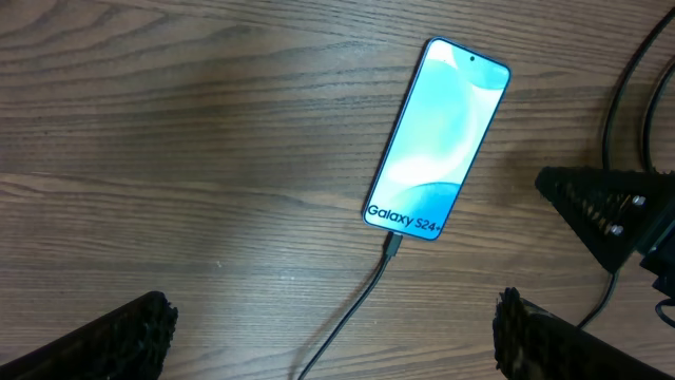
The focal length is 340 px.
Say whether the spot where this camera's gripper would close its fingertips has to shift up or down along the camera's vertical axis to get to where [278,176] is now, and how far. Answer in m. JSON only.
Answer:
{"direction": "up", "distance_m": 0.046}

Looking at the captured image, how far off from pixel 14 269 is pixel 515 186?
43.9 cm

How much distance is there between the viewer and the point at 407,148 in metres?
0.29

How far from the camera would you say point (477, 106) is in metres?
0.28

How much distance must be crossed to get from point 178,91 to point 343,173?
0.14 m

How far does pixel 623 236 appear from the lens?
8.28 inches

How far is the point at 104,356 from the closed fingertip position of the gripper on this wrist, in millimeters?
54

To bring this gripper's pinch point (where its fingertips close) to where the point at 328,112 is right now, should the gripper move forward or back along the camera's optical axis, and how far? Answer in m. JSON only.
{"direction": "forward", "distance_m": 0.179}

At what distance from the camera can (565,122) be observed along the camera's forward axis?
30.7cm

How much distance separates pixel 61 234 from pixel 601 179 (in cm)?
40.5

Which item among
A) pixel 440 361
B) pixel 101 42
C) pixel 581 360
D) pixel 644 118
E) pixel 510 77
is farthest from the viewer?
pixel 440 361

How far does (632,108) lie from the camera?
1.024 ft

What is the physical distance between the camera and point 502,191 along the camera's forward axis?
1.049 feet

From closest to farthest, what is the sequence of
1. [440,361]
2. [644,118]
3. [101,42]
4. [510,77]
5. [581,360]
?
[581,360], [101,42], [510,77], [644,118], [440,361]

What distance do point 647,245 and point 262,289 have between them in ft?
0.94

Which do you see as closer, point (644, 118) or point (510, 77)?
point (510, 77)

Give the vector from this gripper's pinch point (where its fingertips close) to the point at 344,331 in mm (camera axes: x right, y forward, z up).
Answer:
(6, 249, -108)

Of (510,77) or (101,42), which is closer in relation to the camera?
(101,42)

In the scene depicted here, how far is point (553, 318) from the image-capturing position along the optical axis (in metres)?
0.08

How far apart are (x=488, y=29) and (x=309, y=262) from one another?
248 millimetres

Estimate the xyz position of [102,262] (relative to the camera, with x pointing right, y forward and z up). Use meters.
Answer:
(-0.199, 0.286, -0.060)

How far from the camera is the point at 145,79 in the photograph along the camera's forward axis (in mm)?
248

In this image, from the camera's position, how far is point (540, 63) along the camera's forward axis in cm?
28.7

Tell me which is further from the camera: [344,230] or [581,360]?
[344,230]

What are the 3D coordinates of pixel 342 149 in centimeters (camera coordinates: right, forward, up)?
(0.3, 28.5, 3.5)

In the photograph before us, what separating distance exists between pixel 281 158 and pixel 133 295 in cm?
17.9

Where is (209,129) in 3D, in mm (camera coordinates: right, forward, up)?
(-101, 265, 48)
